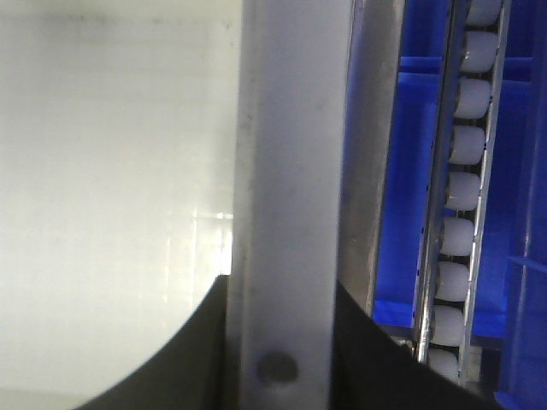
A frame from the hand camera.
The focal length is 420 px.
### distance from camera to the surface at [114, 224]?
about 29.1 cm

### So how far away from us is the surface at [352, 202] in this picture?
about 30.0 cm

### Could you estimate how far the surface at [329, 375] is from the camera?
about 7.5 cm

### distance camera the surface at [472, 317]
about 33.0 cm

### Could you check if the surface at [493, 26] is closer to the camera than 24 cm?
no

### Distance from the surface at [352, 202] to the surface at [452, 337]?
about 13.6 cm

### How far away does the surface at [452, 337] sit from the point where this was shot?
about 32.9 cm

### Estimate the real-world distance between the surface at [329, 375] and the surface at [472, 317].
about 30.0 cm

